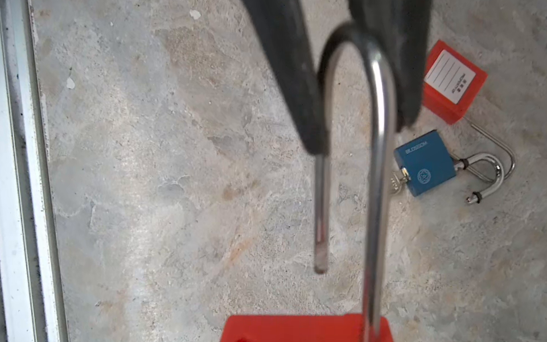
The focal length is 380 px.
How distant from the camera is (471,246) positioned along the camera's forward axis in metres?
0.288

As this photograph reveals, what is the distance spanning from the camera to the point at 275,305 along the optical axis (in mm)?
288

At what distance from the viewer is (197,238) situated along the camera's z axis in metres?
0.300

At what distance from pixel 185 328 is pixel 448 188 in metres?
0.230

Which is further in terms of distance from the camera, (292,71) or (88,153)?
(88,153)

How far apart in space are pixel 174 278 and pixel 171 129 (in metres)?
0.109

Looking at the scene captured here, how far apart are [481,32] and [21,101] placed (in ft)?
1.212

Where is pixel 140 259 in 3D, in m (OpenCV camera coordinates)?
(-0.102, 0.066, 0.300)

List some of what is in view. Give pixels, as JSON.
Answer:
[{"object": "open shackle", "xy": [376, 182]}]

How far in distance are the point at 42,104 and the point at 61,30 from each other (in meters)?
0.058

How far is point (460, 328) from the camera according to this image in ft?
0.914

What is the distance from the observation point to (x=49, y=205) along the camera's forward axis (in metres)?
0.313

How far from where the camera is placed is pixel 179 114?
31.7cm

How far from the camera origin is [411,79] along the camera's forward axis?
0.064 meters

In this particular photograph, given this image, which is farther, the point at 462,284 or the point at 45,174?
the point at 45,174

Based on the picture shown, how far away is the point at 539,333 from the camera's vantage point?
27.5cm

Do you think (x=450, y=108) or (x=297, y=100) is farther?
(x=450, y=108)

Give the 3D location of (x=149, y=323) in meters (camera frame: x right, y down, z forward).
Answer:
(-0.094, 0.111, 0.291)
